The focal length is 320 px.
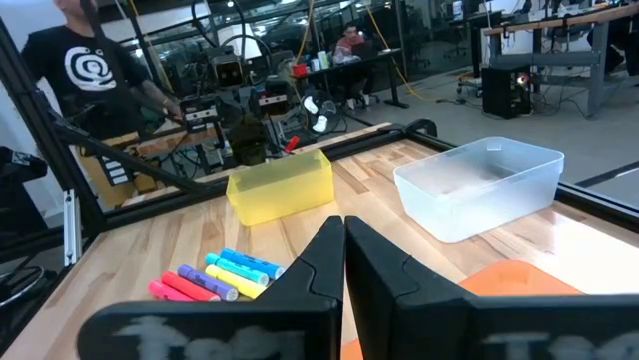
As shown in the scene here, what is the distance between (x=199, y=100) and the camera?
22.19 inches

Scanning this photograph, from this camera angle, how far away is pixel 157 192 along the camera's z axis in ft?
2.606

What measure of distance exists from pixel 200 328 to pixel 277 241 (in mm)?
471

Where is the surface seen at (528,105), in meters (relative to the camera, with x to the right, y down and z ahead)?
(2.039, -0.723, 3.145)

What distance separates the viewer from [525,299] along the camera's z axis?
0.120 feet

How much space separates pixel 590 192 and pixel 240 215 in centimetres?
49.7

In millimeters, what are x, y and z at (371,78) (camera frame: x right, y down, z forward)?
(730, -1396, 4495)

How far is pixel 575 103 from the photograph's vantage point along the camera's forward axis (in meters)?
3.073

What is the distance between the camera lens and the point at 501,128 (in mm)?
2923

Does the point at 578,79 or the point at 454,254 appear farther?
the point at 578,79

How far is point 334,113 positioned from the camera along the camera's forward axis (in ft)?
12.752

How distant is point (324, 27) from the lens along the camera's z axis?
4.005 m

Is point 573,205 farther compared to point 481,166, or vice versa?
point 481,166

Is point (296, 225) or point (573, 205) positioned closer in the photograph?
point (573, 205)

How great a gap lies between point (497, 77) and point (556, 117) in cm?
66.3

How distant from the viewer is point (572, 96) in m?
3.268

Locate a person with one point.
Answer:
[86, 74]

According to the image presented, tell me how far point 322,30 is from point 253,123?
3.846 meters
